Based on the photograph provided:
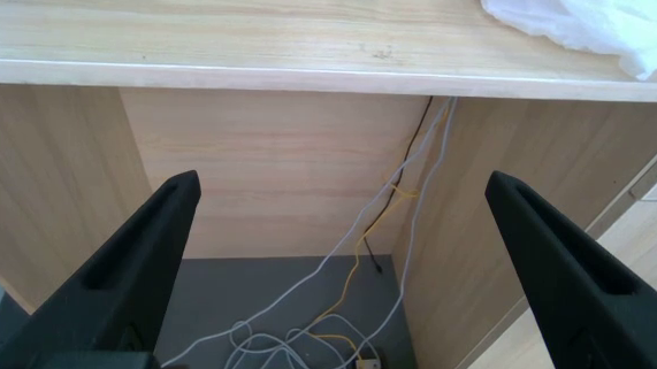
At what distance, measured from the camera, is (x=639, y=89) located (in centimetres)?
37.1

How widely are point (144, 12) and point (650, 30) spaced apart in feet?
1.43

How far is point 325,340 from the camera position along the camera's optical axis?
108.2cm

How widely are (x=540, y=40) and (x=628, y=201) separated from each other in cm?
23.9

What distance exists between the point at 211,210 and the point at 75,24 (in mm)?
789

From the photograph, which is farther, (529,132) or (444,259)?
(444,259)

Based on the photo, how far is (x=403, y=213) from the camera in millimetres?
1152

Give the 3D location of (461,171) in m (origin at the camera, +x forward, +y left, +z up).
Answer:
(0.837, -0.288, 0.026)

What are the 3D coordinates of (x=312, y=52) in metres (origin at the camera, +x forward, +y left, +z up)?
(0.332, 0.015, 0.114)

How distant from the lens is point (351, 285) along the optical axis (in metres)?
1.20

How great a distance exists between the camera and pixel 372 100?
87.0 centimetres

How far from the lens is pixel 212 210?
42.54 inches

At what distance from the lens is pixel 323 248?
1.26 meters

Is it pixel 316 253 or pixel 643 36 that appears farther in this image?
pixel 316 253

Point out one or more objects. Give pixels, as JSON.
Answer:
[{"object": "cables", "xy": [331, 317]}]

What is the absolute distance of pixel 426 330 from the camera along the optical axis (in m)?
1.02

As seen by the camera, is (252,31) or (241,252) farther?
(241,252)

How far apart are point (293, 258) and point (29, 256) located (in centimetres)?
78.1
